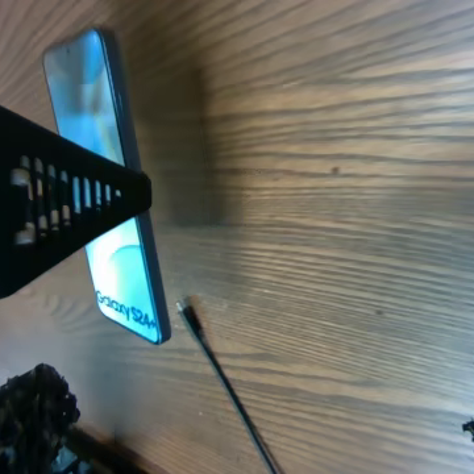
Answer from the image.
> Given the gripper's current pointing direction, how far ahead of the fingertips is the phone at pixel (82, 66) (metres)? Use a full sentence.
In the pointing direction, the distance still to close between the jaws and the phone at pixel (82, 66) is 0.15 m.
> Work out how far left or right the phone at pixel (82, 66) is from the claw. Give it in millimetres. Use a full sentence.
Taken left-right from the claw, the phone at pixel (82, 66) is located 98 mm to the left.
